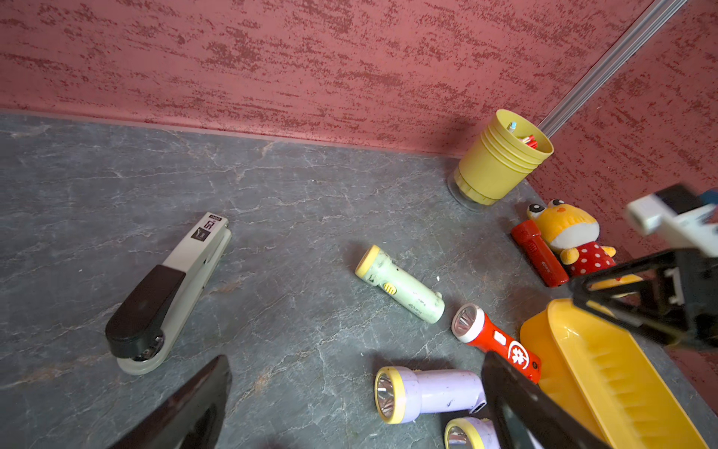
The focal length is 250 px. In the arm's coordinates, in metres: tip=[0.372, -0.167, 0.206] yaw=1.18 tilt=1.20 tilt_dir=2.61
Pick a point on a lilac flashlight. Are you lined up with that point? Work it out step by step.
Lilac flashlight: at (410, 393)
Spot straight below the gripper: (287, 418)
Gap right in the picture ~ 0.107 m
Gap up in the picture ~ 0.017 m
Picture right, in the arm's axes = (cos(yaw), sin(yaw)) = (cos(1.18), sin(1.18)) = (0.381, 0.925)
Picture up, in the arm's axes = (-sin(yaw), cos(yaw)) = (-0.925, 0.381)
Move = gap right * picture right + gap up * picture up = 0.107 * (0.381, 0.925) + 0.017 * (-0.925, 0.381) = (0.025, 0.105) m
Target = tip + move = (0.372, -0.167) + (0.025, 0.105) = (0.397, -0.062) m
Length of the move = sqrt(0.025**2 + 0.105**2) = 0.108 m
Lined up (within 0.02 m)? 0.108 >= 0.02, so no
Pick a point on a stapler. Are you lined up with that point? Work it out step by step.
Stapler: at (143, 328)
Spot straight below the gripper: (287, 418)
Gap right in the picture ~ -0.122 m
Gap up in the picture ~ 0.044 m
Picture right, in the arm's axes = (cos(yaw), sin(yaw)) = (cos(1.18), sin(1.18)) = (0.381, 0.925)
Picture up, in the arm's axes = (-sin(yaw), cos(yaw)) = (-0.925, 0.381)
Move = gap right * picture right + gap up * picture up = -0.122 * (0.381, 0.925) + 0.044 * (-0.925, 0.381) = (-0.087, -0.096) m
Target = tip + move = (0.372, -0.167) + (-0.087, -0.096) = (0.285, -0.263) m
Length of the move = sqrt((-0.087)**2 + (-0.096)**2) = 0.130 m
Lined up (within 0.02 m)? 0.130 >= 0.02, so no
